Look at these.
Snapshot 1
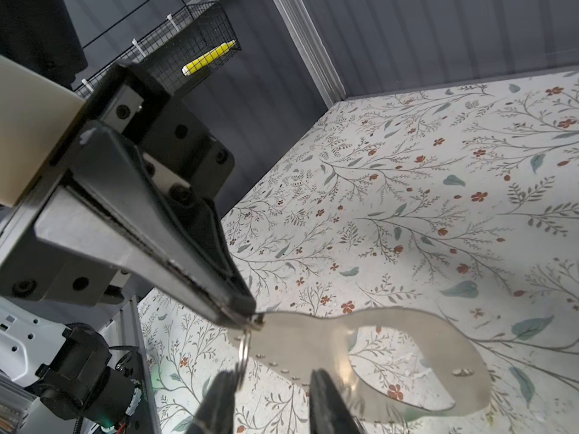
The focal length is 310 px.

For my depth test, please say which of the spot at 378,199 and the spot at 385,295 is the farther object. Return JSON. {"estimate": "spot at 378,199"}
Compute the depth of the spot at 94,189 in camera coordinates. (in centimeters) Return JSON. {"estimate_cm": 10.6}
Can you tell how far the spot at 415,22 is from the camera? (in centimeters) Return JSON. {"estimate_cm": 59.9}
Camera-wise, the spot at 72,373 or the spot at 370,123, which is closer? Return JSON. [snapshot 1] {"estimate": "spot at 72,373"}
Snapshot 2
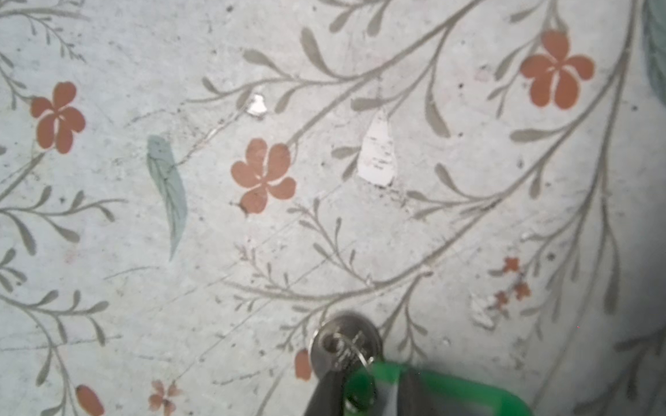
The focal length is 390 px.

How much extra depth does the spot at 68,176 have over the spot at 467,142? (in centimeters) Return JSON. {"estimate_cm": 3.2}
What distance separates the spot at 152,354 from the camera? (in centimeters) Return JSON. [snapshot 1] {"estimate_cm": 53.1}
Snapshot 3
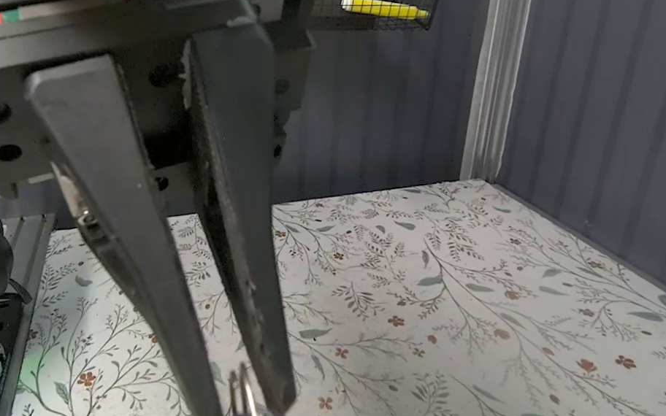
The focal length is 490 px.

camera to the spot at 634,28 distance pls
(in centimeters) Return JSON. {"estimate_cm": 67.9}
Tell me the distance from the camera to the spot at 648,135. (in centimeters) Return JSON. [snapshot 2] {"estimate_cm": 7.7}
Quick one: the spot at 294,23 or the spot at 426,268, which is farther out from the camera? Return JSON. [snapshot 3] {"estimate": "spot at 426,268"}
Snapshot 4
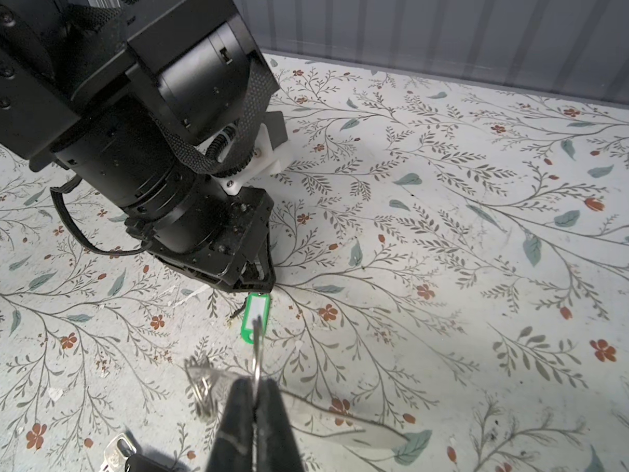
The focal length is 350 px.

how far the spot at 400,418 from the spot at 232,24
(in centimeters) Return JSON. {"estimate_cm": 27.7}
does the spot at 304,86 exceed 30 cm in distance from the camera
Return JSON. {"estimate": true}
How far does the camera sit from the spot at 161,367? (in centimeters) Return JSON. {"estimate_cm": 30.5}
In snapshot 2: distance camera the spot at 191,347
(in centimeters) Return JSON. {"estimate_cm": 11.8}
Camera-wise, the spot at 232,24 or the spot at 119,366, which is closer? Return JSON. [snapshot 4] {"estimate": "spot at 232,24"}
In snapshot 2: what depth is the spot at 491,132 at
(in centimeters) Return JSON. {"estimate_cm": 8.6}
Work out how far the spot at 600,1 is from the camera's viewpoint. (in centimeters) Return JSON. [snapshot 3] {"estimate_cm": 71.3}
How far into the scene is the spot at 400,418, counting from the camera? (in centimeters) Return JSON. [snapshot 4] {"estimate_cm": 29.0}
